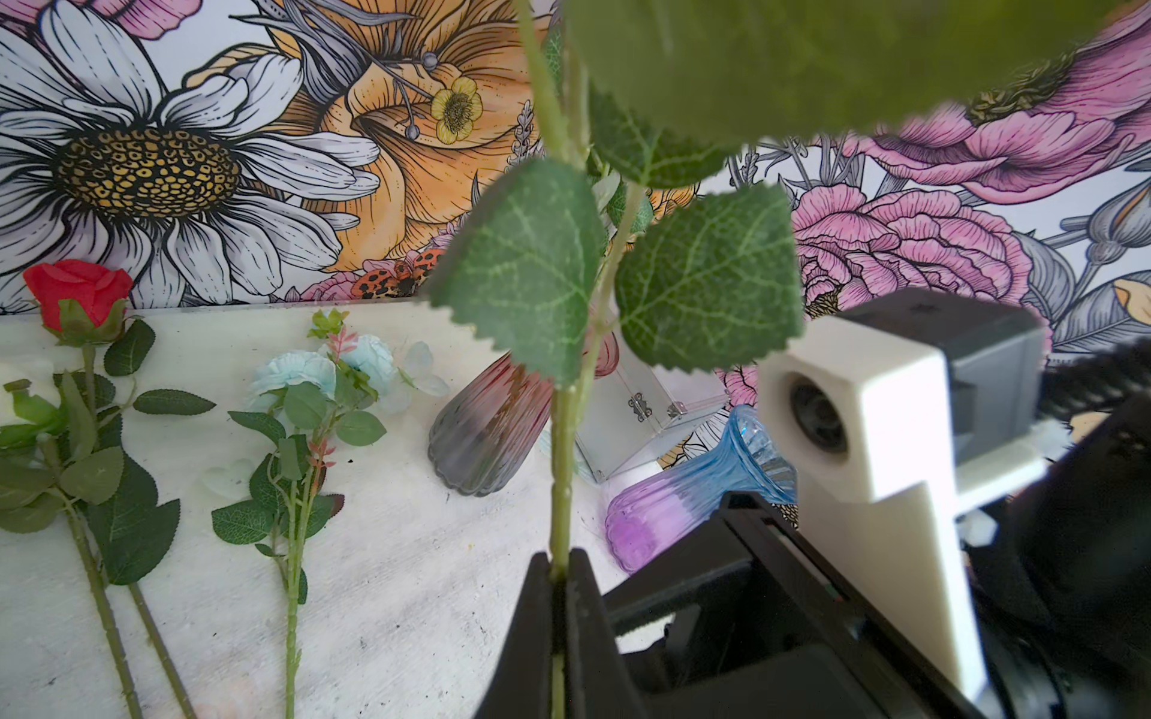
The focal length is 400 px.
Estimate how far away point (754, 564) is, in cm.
12.9
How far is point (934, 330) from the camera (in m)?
0.084
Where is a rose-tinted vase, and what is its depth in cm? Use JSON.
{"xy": [489, 425], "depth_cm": 37.9}
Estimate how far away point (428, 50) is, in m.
0.366
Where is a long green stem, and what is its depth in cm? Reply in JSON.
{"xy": [133, 588], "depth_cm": 26.1}
